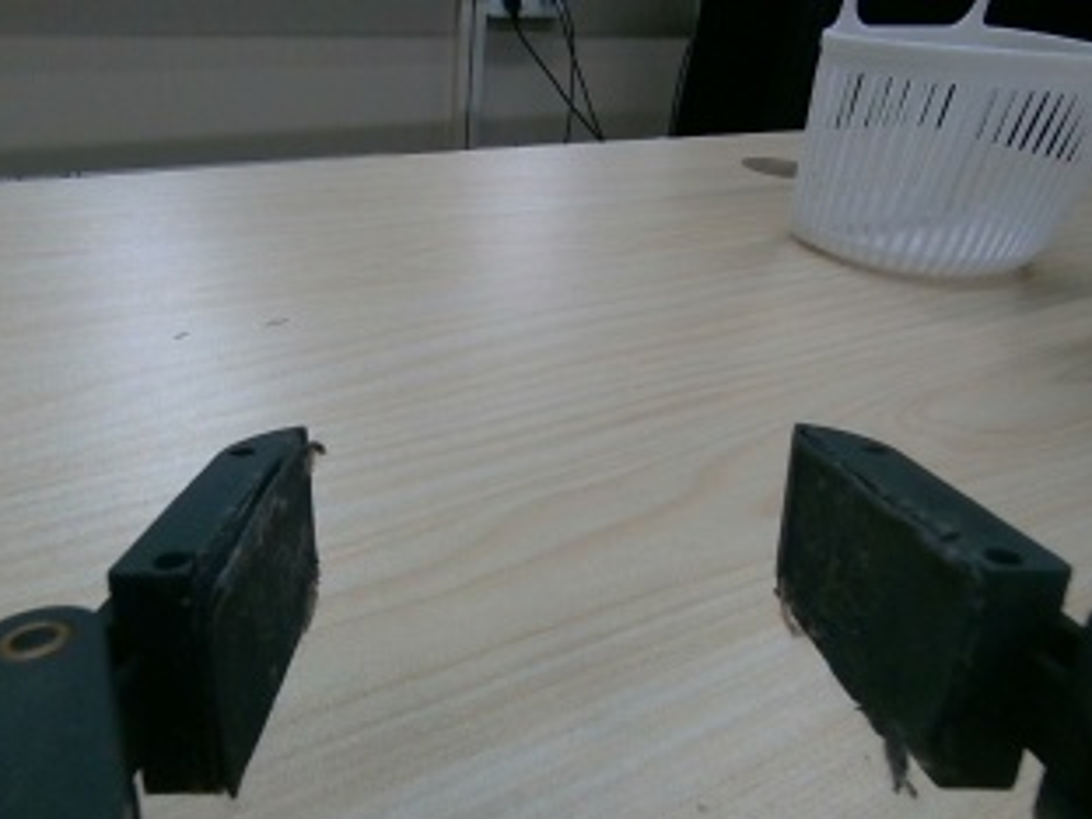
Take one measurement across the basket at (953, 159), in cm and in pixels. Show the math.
Actual size ≈ 12.4 cm
Edges: (814, 96), (1083, 186)
Size in pixels = sqrt((1083 - 814)^2 + (186 - 96)^2) = 284 px
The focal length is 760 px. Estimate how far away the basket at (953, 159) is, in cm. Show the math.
Depth = focal length * actual size / size in pixels = 760 * 12.4 / 284 = 33.2 cm
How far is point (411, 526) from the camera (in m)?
0.19
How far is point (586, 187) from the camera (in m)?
0.45
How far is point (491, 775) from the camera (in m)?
0.14
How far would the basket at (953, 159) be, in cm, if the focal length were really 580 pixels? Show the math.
Depth = focal length * actual size / size in pixels = 580 * 12.4 / 284 = 25.3 cm
